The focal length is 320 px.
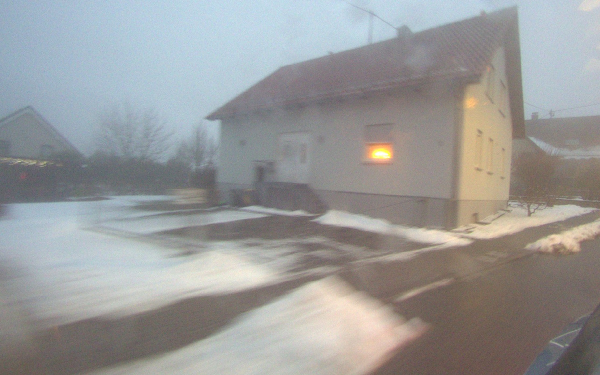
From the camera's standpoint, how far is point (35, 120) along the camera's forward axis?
32.1 m

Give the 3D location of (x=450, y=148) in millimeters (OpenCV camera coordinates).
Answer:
(4857, -1217, 10424)

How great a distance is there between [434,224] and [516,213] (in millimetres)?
6705

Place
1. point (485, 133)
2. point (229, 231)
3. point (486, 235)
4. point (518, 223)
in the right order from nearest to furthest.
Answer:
point (229, 231)
point (486, 235)
point (518, 223)
point (485, 133)

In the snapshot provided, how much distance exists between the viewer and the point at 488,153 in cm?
1292

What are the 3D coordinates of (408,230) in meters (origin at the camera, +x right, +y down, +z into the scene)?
(3.01, 1.15, 8.94)

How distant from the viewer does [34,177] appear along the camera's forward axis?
2752 cm

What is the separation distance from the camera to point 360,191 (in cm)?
1065

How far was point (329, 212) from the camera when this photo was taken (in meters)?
11.2

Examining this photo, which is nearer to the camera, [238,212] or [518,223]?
[518,223]

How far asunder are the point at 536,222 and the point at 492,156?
3.33 meters

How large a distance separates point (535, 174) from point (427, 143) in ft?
55.2

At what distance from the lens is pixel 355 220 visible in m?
10.4

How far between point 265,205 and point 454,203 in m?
8.71

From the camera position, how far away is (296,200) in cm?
1446

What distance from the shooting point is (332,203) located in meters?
13.3

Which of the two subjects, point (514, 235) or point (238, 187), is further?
point (238, 187)

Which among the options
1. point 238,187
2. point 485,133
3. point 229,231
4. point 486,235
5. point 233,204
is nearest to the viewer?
point 229,231

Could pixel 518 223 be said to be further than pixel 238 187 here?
No

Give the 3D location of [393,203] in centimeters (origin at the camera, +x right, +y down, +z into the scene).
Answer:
(337, 55, 1164)

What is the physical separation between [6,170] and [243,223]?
22.2 metres

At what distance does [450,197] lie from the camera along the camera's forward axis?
983 cm

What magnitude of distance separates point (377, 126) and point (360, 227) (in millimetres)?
4139
